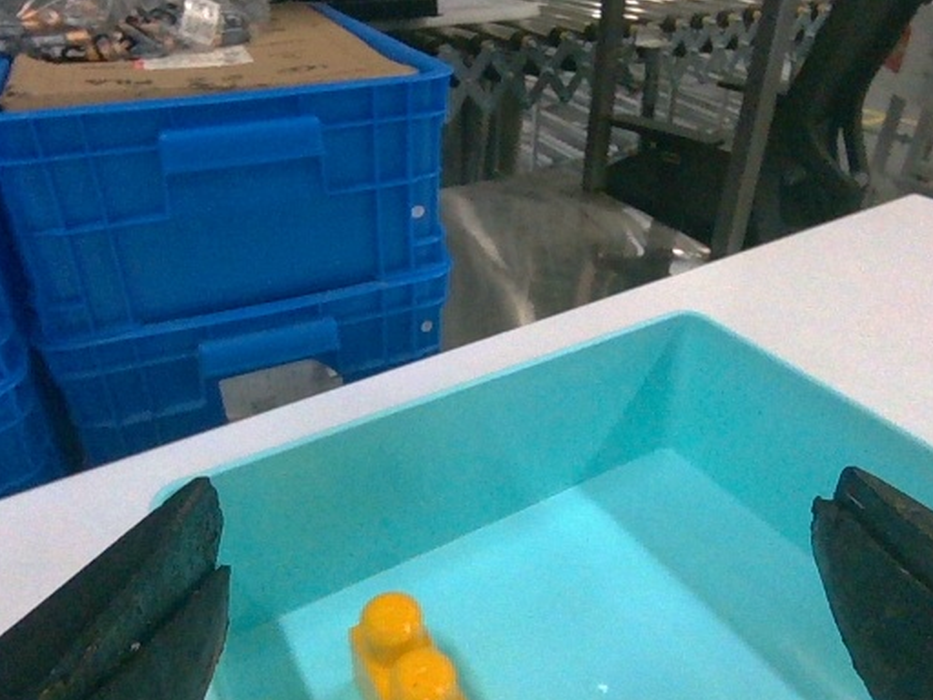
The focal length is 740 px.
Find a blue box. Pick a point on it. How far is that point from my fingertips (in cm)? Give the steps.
Where the fingertips would meet: at (528, 487), depth ~ 10.0 cm
Blue box: at (161, 210), depth ~ 49.6 cm
Forward = object depth - fingertip depth = 49.6 - 10.0 = 39.6 cm
Right of the fingertips ~ -21.3 cm
Down from the fingertips ~ -9.8 cm
Distance = sqrt(forward**2 + right**2 + down**2) = sqrt(39.6**2 + (-21.3)**2 + (-9.8)**2) = 46.0 cm
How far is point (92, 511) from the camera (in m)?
0.433
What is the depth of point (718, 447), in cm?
44.0
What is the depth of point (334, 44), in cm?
68.4
